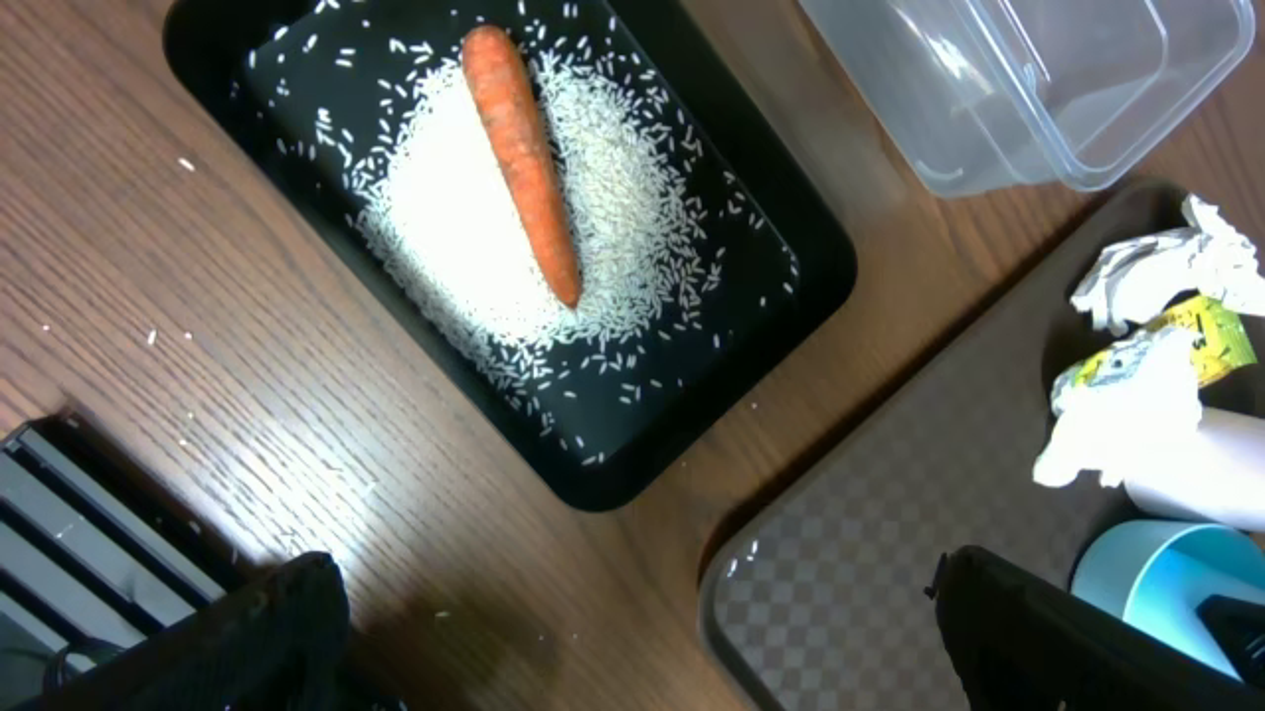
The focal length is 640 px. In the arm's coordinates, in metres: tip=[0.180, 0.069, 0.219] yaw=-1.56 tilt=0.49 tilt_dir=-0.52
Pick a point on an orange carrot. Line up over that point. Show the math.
Orange carrot: pixel (495, 68)
Spot straight below the gripper: (515, 409)
Error right in the picture ≈ -0.010 m
Error up in the picture ≈ 0.153 m
Picture right, in the arm's axes = (cos(yaw), sin(yaw)) = (cos(-1.56), sin(-1.56)) = (0.011, -1.000)
Picture up, in the arm's axes = (-sin(yaw), cos(yaw)) = (1.000, 0.011)
Move = error right · picture right + error up · picture up = -0.010 · (0.011, -1.000) + 0.153 · (1.000, 0.011) = (0.153, 0.012) m
Goal = tip + move = (0.180, 0.069) + (0.153, 0.012) = (0.333, 0.081) m
Distance to move = √(0.153² + 0.012²) = 0.153 m
Lined up to begin with (within 0.02 m)? 0.153 ≥ 0.02, so no
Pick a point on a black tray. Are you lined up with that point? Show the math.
Black tray: pixel (797, 253)
Spot straight below the gripper: (515, 409)
Error right in the picture ≈ 0.149 m
Error up in the picture ≈ 0.080 m
Picture right, in the arm's axes = (cos(yaw), sin(yaw)) = (cos(-1.56), sin(-1.56)) = (0.011, -1.000)
Picture up, in the arm's axes = (-sin(yaw), cos(yaw)) = (1.000, 0.011)
Move = error right · picture right + error up · picture up = 0.149 · (0.011, -1.000) + 0.080 · (1.000, 0.011) = (0.082, -0.148) m
Goal = tip + move = (0.180, 0.069) + (0.082, -0.148) = (0.262, -0.079) m
Distance to move = √(0.082² + (-0.148)²) = 0.169 m
Lined up (within 0.02 m)? 0.169 ≥ 0.02, so no
